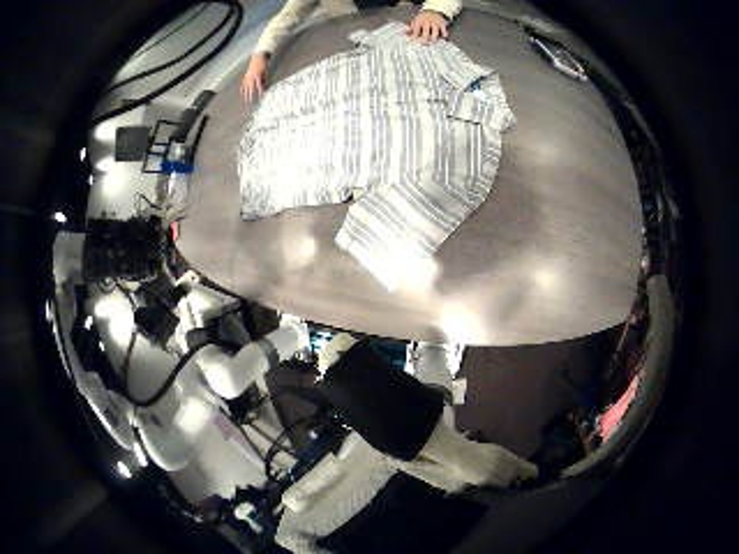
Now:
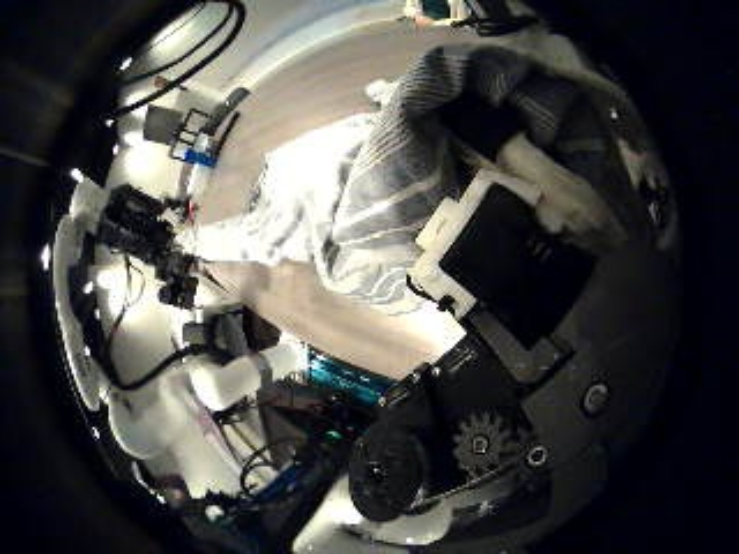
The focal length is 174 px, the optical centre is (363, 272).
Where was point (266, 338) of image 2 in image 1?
[267, 328]
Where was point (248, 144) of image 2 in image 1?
[222, 143]
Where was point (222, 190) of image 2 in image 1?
[203, 192]
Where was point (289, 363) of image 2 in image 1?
[293, 343]
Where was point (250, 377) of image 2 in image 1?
[258, 360]
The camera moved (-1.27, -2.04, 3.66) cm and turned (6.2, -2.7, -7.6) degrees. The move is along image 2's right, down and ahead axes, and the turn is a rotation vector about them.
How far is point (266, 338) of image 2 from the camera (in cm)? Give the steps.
In image 1: (267, 328)
Lens distortion: too large to triangulate
Estimated depth ≈ 164.5 cm
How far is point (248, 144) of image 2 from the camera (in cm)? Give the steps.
In image 1: (222, 143)
Lens distortion: too large to triangulate
Estimated depth ≈ 55.2 cm
